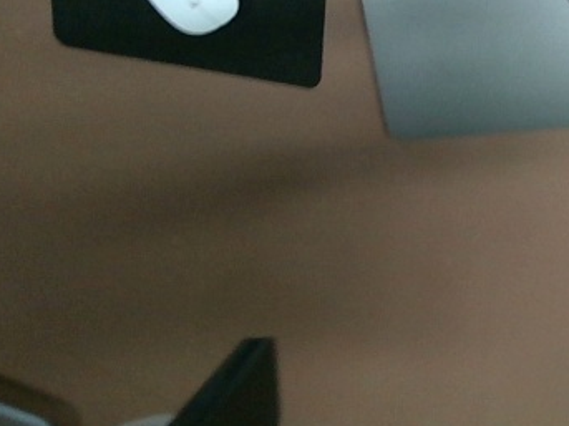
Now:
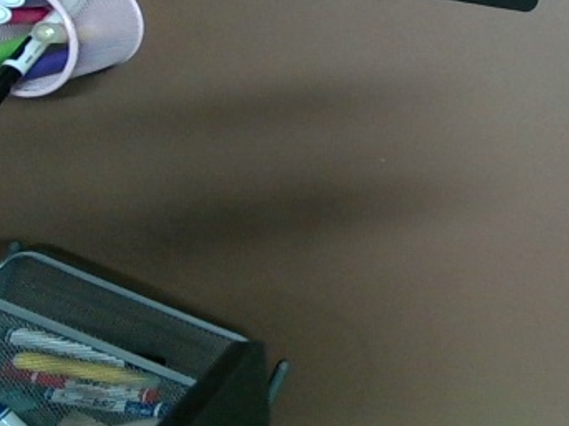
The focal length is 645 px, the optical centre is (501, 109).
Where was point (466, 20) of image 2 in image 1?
[243, 96]
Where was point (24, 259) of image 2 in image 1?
out of view
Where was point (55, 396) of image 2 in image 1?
out of view
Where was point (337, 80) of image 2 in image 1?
[115, 155]
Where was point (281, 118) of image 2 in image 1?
[62, 192]
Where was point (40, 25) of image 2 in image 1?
out of view
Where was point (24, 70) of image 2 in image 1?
out of view
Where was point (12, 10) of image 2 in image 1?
out of view
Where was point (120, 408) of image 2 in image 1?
out of view
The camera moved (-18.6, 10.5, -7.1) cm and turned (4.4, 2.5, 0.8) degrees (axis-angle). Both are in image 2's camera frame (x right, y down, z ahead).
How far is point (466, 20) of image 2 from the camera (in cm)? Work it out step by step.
In image 1: (243, 96)
Lens distortion: small
Corrected for the turn = (243, 96) rotated by (-4.4, -2.5, -0.8) degrees = (209, 150)
Shift in x = 209 - 466 = -257 px
Pixels from centre = 209 - 501 = -292 px
Depth = (focal length * move right - pixels from centre * move ahead) / shift = (645 * (-18.6) - (-292) * (-7.1)) / (-257) = (-11997 - 2073.2) / (-257) = -14070.2 / (-257) = 54.7 cm
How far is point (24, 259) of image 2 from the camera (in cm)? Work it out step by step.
In image 1: out of view, so can't triangulate
Estimated depth ≈ 59.5 cm
